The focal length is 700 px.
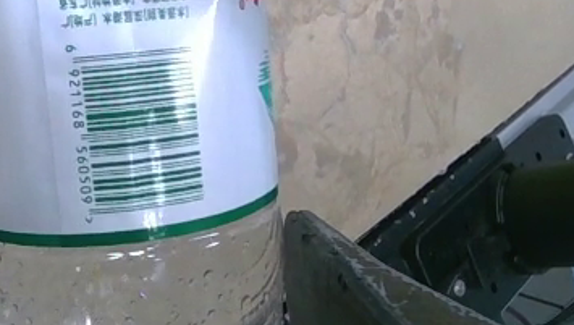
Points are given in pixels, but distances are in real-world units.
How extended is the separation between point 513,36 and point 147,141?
1.532ft

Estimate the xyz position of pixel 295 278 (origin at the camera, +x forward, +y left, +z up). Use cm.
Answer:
(13.9, -0.1, -2.2)

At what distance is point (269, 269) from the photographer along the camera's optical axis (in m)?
0.14

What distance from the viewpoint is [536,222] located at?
434mm

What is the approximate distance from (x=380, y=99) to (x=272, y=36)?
0.267 ft

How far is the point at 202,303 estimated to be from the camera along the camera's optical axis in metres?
0.13

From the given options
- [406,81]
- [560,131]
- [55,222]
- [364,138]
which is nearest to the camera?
[55,222]

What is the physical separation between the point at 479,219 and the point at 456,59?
0.355ft

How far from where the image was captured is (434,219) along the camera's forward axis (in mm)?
421

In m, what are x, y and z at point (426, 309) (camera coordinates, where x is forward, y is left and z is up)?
(0.096, -0.017, -0.019)

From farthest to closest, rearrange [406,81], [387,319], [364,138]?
1. [406,81]
2. [364,138]
3. [387,319]

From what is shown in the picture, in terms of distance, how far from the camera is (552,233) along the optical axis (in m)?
0.43

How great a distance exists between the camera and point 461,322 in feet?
0.31

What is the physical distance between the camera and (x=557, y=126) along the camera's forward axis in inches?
20.73

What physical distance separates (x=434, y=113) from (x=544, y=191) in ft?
0.25

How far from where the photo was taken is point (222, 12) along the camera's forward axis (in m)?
0.12

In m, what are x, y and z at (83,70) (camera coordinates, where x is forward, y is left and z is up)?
(0.109, 0.033, 0.015)

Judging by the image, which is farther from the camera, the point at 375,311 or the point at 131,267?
the point at 131,267

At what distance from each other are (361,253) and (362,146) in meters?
0.28

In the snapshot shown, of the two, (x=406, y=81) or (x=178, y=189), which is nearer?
(x=178, y=189)

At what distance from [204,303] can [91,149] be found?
0.116ft

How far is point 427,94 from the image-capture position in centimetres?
45.2

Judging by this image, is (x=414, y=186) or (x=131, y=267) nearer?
(x=131, y=267)
